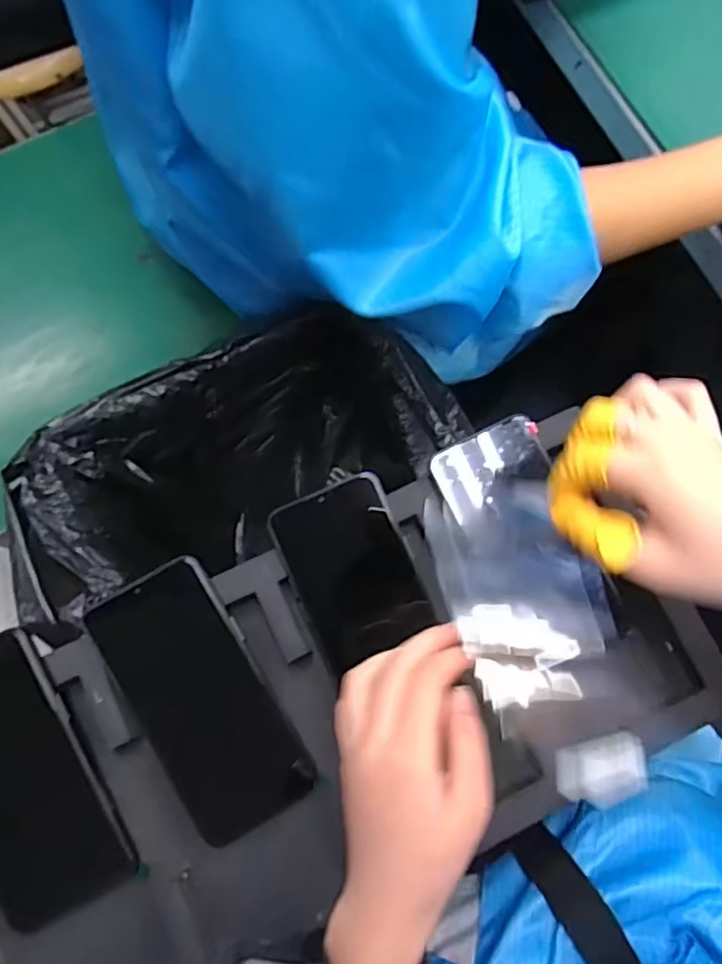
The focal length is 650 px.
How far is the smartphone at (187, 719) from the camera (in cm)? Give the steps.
Edges: (134, 584), (270, 819)
True size parallel to the image plane ≈ 16.9 cm
Apparent size = √((270 - 134)² + (819 - 584)²) = 272 px
Depth = focal length × true size / apparent size = 650 × 16.9 / 272 = 40.4 cm
